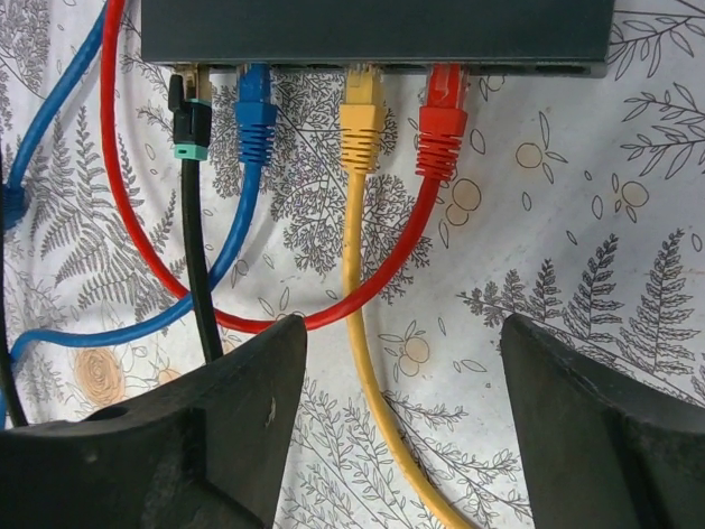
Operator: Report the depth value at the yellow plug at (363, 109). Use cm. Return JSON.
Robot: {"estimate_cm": 15.5}
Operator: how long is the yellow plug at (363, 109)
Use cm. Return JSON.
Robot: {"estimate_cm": 3.3}
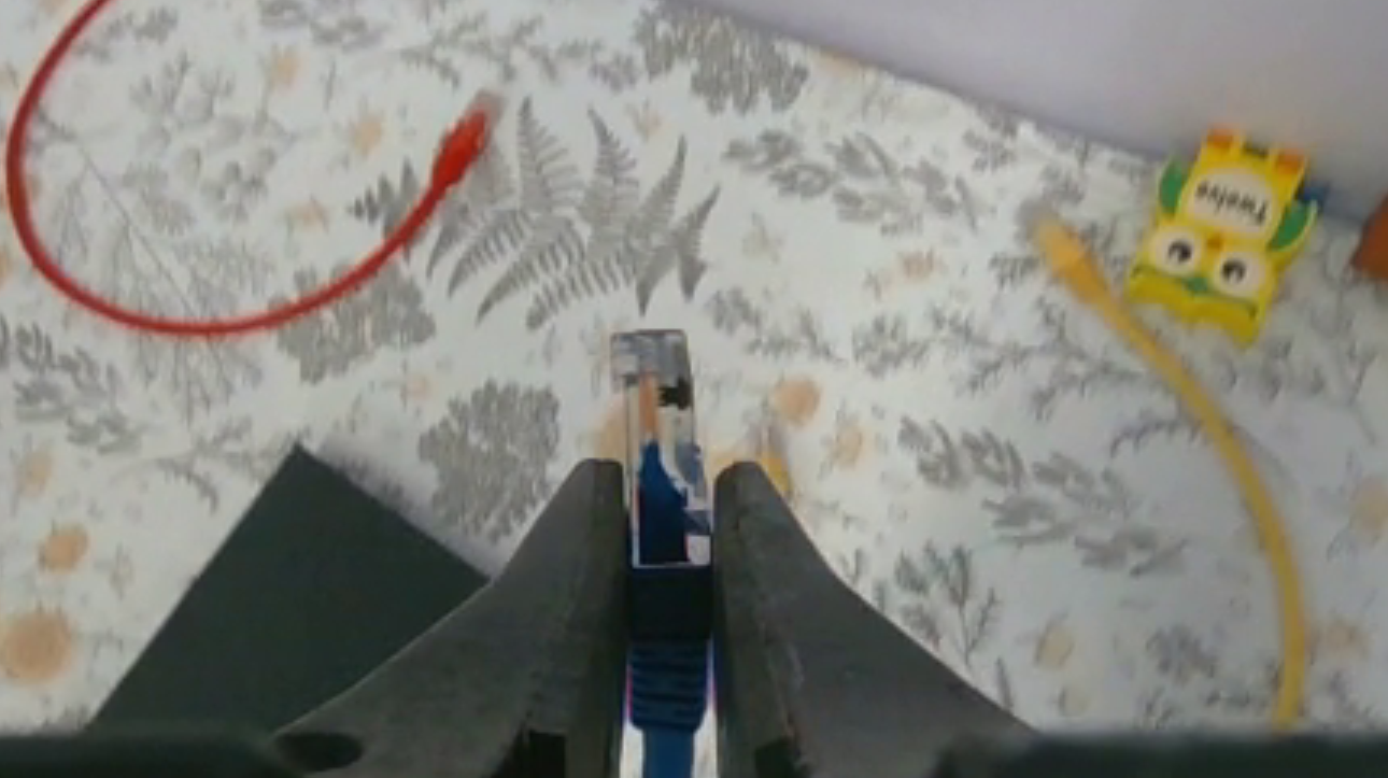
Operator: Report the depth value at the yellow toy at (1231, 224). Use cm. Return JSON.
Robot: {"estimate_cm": 49.4}
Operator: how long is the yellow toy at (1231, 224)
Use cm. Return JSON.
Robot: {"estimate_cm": 7.0}
